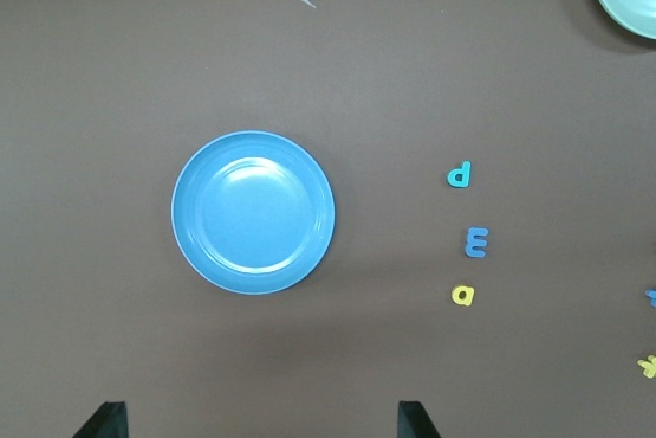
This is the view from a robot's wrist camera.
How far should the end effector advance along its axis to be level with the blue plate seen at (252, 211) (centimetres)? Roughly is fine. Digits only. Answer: 41
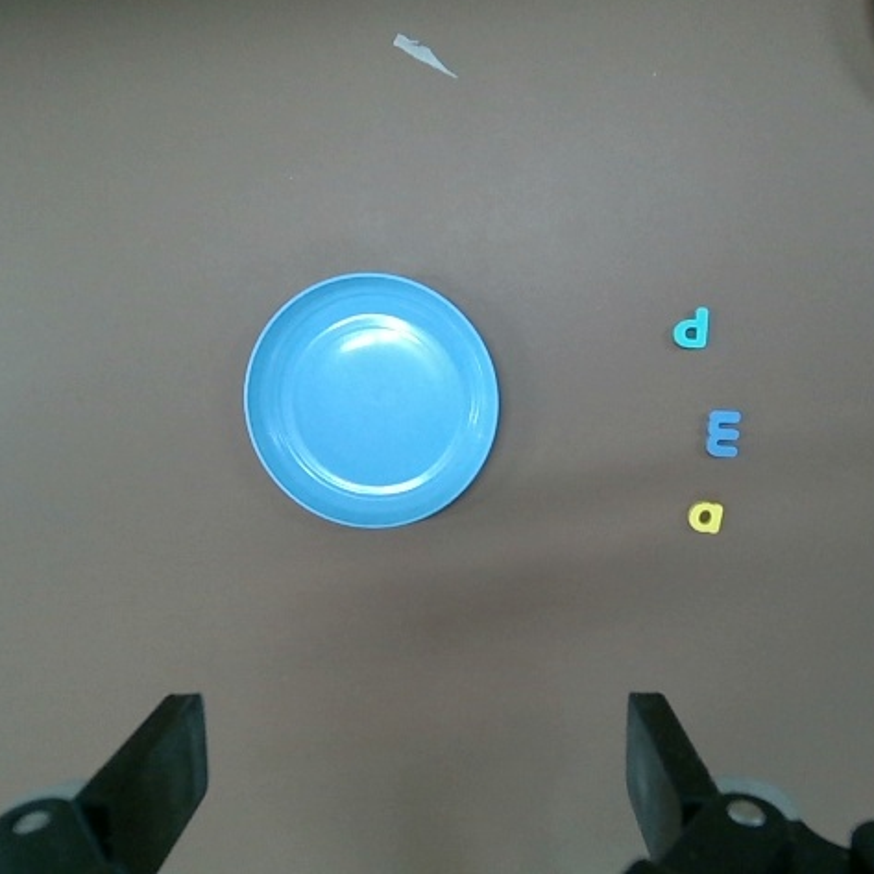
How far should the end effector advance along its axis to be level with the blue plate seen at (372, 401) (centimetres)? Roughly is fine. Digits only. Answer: 41
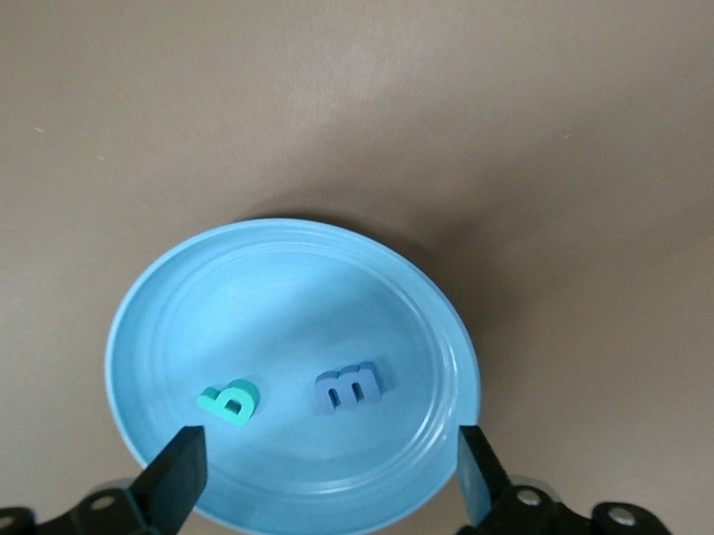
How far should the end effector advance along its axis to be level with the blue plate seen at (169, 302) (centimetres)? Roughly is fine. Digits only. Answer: 7
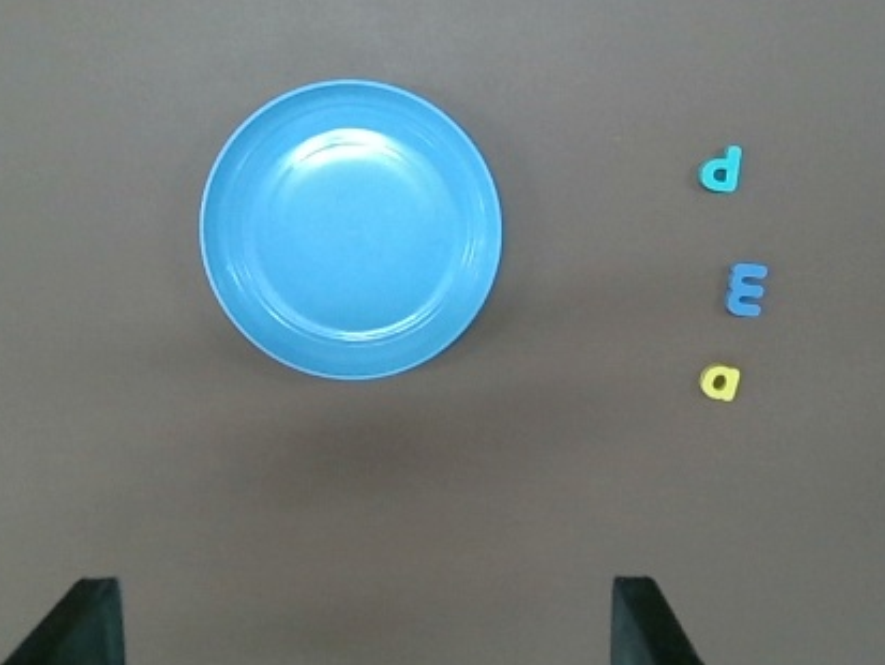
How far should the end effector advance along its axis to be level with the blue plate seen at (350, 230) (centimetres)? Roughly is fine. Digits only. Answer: 41
